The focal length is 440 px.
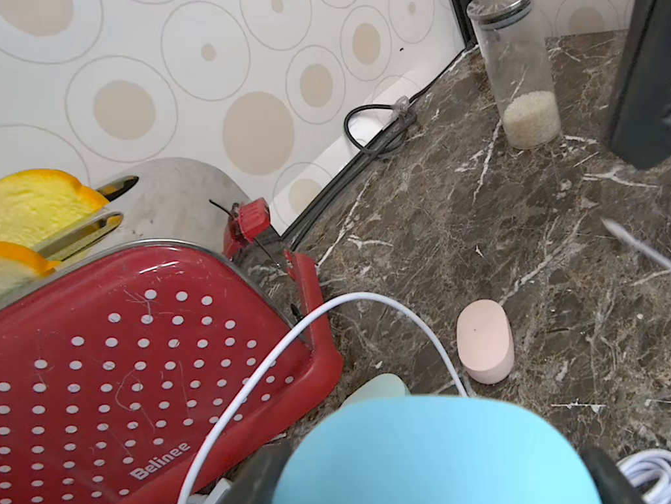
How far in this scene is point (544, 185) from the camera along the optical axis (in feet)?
1.369

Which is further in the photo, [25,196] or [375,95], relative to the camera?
[375,95]

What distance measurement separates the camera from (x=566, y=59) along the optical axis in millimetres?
548

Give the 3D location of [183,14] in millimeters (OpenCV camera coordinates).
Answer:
(-166, -255, 530)

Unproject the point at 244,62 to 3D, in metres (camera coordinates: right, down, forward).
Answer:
(-0.110, -0.229, 0.585)

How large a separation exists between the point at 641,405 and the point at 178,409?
317 millimetres

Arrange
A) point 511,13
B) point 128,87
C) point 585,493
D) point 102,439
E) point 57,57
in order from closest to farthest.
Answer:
point 585,493 < point 102,439 < point 511,13 < point 57,57 < point 128,87

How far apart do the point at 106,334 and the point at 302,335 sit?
0.430 feet

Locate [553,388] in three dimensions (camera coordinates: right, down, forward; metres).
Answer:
(0.153, 0.090, 0.289)

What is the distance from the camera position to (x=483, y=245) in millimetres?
410

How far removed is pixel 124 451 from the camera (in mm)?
362

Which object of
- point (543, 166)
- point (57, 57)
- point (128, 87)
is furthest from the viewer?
point (128, 87)

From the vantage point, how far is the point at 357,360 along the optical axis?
1.334ft

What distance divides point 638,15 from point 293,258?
15.37 inches

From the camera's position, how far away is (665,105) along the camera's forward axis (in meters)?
0.111

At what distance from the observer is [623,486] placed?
0.251 ft

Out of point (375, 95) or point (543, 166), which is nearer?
point (543, 166)

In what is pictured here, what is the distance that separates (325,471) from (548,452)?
0.134 ft

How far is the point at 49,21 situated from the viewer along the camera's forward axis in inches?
18.46

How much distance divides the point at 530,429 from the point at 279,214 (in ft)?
1.965

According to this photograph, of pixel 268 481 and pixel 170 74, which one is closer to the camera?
pixel 268 481

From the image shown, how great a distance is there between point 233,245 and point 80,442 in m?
0.156

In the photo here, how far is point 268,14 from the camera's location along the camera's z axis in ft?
1.915
